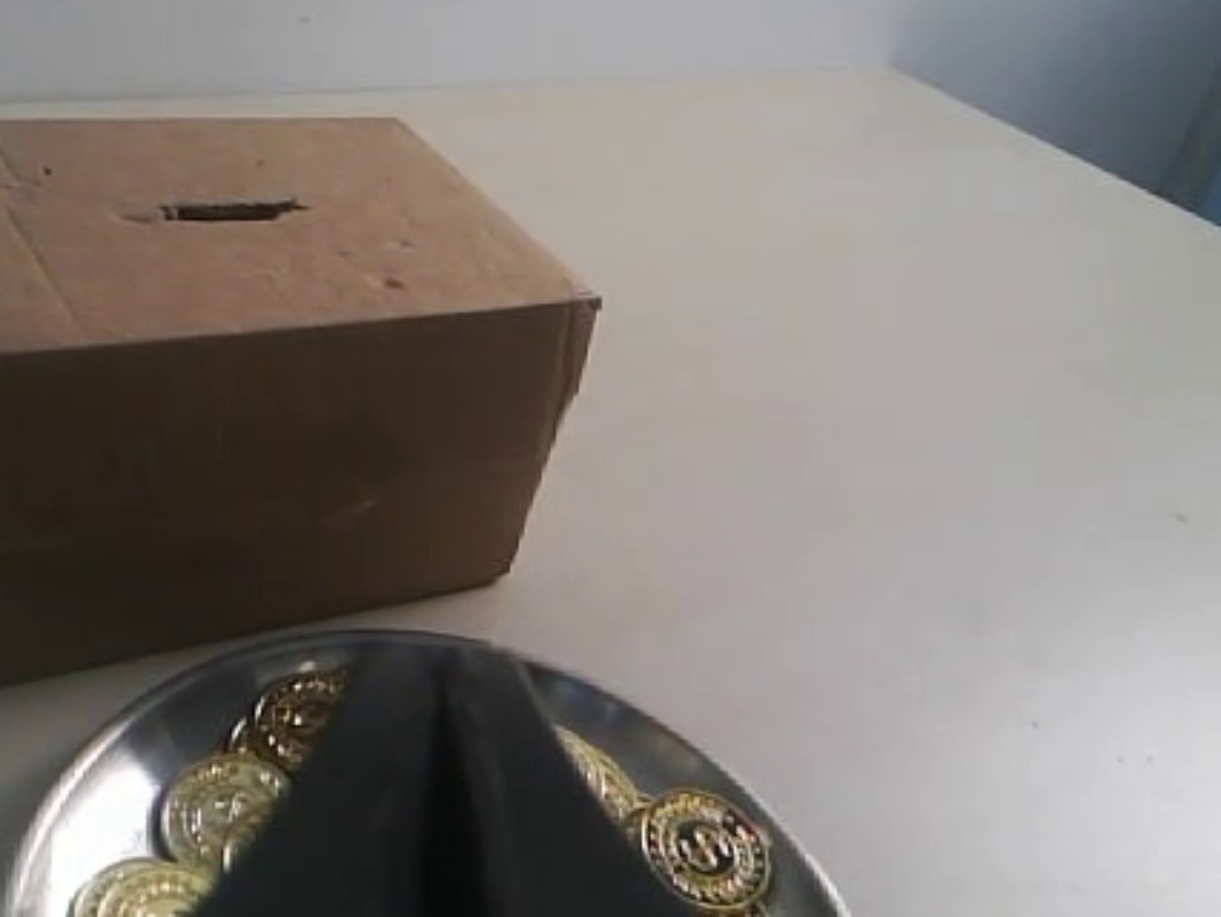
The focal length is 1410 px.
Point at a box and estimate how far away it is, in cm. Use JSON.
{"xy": [150, 385], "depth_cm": 34.3}
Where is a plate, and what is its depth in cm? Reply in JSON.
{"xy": [93, 821], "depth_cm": 33.2}
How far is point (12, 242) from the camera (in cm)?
36.5
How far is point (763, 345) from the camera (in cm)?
65.3
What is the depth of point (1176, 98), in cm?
146.7
